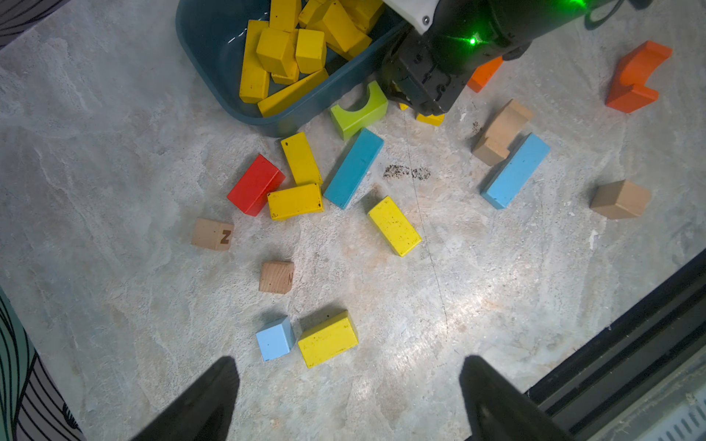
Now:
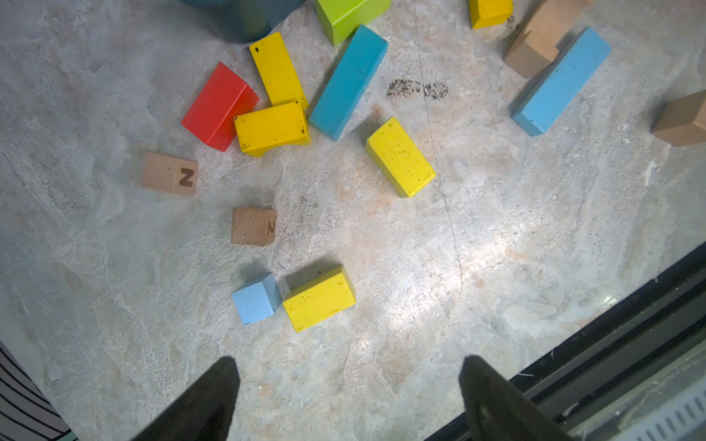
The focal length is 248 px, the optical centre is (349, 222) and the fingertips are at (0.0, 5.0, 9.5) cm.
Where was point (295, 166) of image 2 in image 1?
[311, 228]
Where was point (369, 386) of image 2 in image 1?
[369, 421]
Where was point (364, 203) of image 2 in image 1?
[366, 259]
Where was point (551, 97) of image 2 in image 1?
[508, 182]
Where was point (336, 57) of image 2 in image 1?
[345, 148]
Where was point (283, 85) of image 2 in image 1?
[305, 169]
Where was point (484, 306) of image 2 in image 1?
[466, 349]
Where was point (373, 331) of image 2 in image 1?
[372, 370]
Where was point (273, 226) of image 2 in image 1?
[291, 276]
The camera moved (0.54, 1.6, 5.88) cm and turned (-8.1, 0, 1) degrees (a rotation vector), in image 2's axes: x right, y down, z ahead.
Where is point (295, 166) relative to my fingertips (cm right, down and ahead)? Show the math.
Same point in image 1: (311, 228)
Lens distortion: small, but non-square pixels can throw off triangulation
Estimated depth ≈ 23.5 cm
Right of the camera ≈ -5.1 cm
Down from the camera ≈ -5.0 cm
From the fingertips = (right, down, depth) - fingertips = (-5.1, -5.0, 23.5) - (0.0, 5.0, 9.5) = (-5.1, -10.0, 14.0) cm
Between the fingers? no
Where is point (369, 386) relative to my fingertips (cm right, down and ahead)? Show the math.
Same point in image 1: (369, 421)
Lens distortion: small, but non-square pixels can throw off triangulation
Estimated depth ≈ 24.7 cm
Right of the camera ≈ 2.1 cm
Down from the camera ≈ 15.3 cm
From the fingertips = (right, down, depth) - fingertips = (2.1, 15.3, 24.7) - (0.0, 5.0, 9.5) = (2.1, 10.3, 15.2) cm
Between the fingers? no
